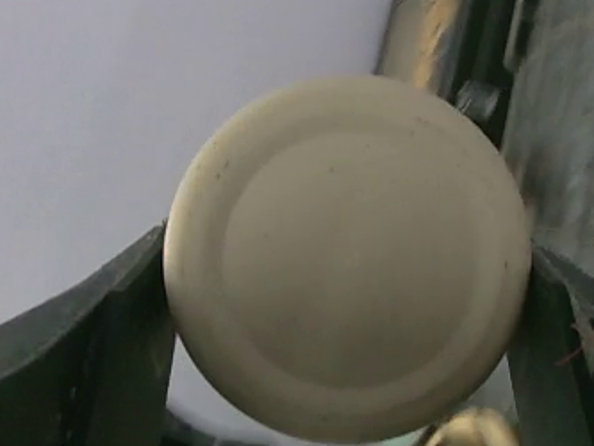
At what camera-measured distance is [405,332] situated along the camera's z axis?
115 mm

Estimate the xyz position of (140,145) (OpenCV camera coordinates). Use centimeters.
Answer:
(-19.3, -9.8, 87.5)

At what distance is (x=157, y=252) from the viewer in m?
0.130

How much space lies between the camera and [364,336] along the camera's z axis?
0.115m

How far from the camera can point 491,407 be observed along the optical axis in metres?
0.643

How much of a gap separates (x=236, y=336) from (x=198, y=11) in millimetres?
826

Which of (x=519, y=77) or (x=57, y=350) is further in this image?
(x=519, y=77)

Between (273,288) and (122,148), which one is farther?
(122,148)

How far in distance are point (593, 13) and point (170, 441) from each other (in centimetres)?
50.9

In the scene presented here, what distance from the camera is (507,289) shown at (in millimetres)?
116

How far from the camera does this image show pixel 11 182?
0.840m

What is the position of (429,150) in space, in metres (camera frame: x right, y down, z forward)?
(0.022, -0.012, 0.114)

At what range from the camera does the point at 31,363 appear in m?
0.084

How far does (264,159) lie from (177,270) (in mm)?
23

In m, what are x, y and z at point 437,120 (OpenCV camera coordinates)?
(0.024, -0.017, 0.115)

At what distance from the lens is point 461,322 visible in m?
0.115

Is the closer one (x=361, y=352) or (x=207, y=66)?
(x=361, y=352)

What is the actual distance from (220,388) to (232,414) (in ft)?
2.763

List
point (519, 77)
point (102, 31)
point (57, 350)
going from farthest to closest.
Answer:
point (102, 31) > point (519, 77) > point (57, 350)

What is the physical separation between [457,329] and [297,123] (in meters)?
0.043

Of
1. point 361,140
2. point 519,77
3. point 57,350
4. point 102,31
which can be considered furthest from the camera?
point 102,31

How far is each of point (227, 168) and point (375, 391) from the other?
44mm

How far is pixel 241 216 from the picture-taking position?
115 millimetres
